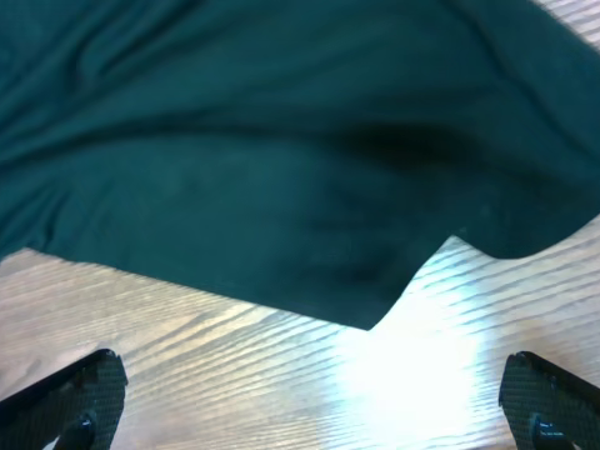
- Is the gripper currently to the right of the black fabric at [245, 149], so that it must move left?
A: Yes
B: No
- A
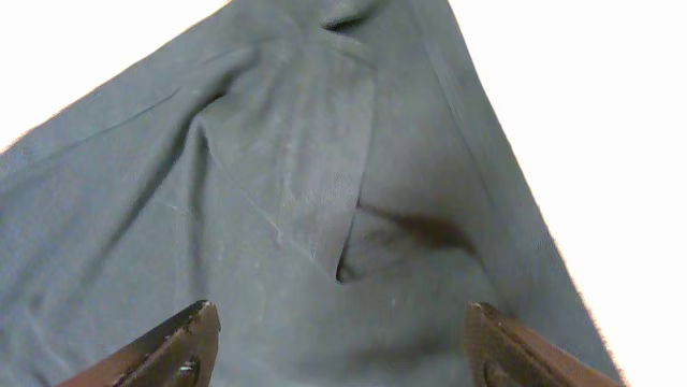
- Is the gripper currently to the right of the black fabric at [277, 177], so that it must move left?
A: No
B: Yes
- B
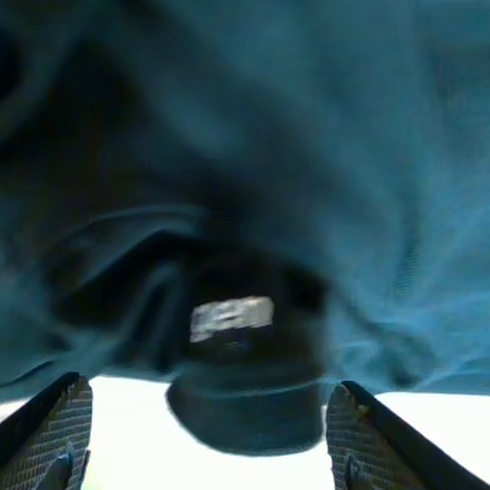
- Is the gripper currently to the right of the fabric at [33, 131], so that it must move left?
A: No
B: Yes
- B
